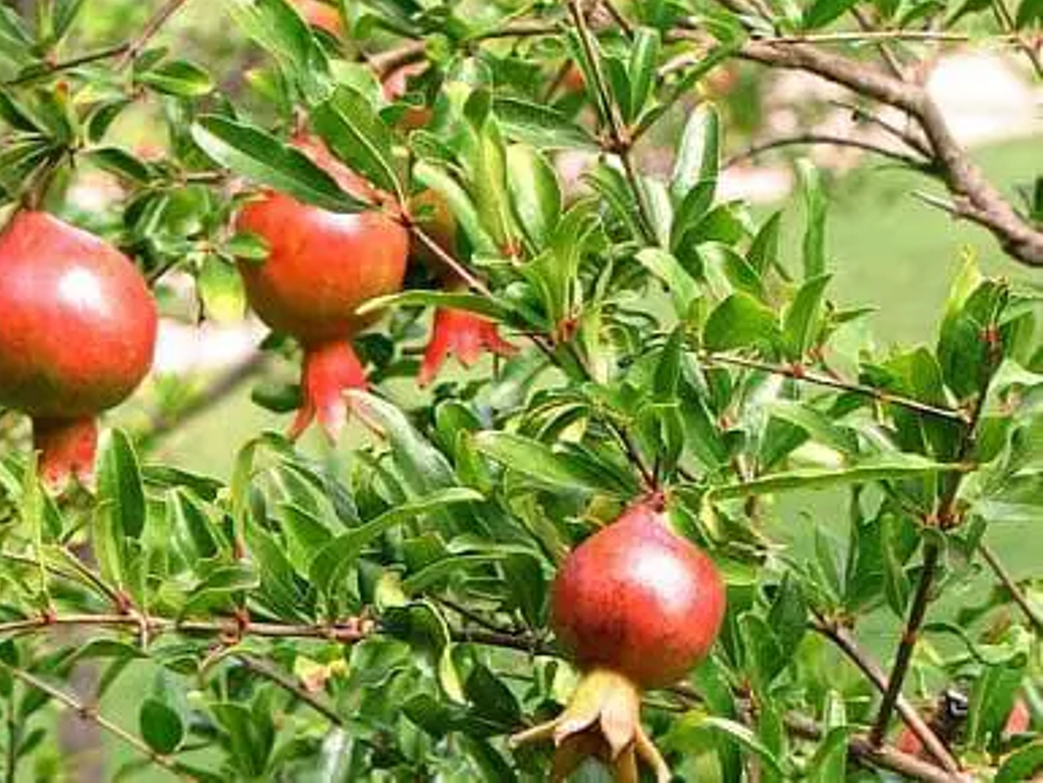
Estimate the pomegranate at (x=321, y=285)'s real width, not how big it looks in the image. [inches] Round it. 2 inches.
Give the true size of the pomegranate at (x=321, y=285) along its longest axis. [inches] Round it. 3 inches.
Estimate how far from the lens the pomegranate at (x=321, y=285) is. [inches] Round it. 44 inches.
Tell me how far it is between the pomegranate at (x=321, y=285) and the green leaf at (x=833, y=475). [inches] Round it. 9 inches.
